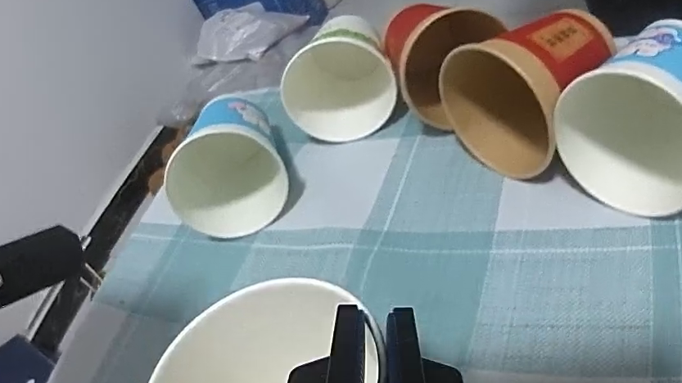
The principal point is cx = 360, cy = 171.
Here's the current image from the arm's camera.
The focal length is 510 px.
<question>Please provide the camera-relative position of the white paper cup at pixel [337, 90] as an (x, y, z) triple in cm, using the convention x right, y forward, z up.</question>
<answer>(-2.5, 32.4, 6.5)</answer>
